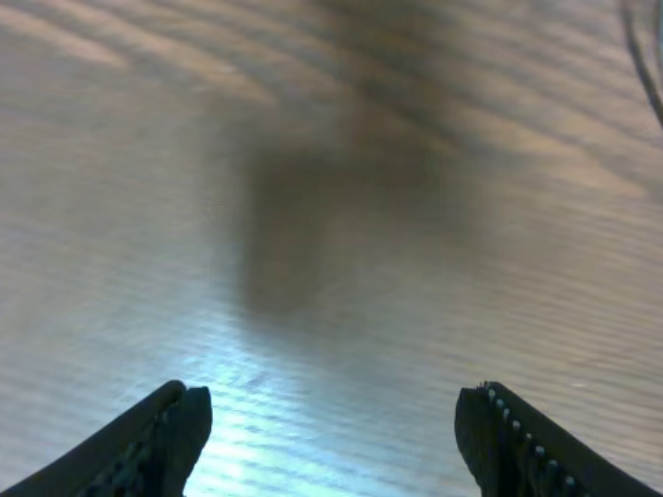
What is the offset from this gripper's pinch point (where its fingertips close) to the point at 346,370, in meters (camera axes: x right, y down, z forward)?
(0.006, 0.015, 0.085)

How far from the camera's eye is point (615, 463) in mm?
188

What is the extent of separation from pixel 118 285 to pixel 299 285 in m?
0.070

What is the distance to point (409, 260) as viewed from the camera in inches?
7.19

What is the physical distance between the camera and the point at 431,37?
0.606ft

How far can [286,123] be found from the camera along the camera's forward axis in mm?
180

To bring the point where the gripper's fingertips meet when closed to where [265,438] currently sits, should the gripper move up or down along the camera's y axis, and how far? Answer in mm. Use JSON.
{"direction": "down", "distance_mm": 41}

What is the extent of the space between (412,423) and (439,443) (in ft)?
0.048

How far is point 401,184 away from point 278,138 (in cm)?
5.3

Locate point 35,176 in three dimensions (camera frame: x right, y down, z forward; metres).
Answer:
(-0.114, -0.028, 0.173)

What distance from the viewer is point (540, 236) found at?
0.613 ft

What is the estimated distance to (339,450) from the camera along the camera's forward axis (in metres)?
0.179

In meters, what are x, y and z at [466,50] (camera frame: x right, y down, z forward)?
(0.056, -0.083, 0.186)

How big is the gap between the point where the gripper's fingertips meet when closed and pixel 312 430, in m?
0.092

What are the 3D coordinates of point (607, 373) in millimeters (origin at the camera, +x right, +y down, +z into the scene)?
(117, 53, 188)

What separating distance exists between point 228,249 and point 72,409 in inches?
3.38

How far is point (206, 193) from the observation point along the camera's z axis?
17.7cm

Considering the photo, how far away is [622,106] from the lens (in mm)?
190

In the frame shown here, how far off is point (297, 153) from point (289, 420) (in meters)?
0.106

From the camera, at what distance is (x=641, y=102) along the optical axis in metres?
0.191

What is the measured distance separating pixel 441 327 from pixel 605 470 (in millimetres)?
124

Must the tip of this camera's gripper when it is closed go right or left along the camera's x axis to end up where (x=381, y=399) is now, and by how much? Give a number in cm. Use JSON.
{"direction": "right", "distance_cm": 2.0}
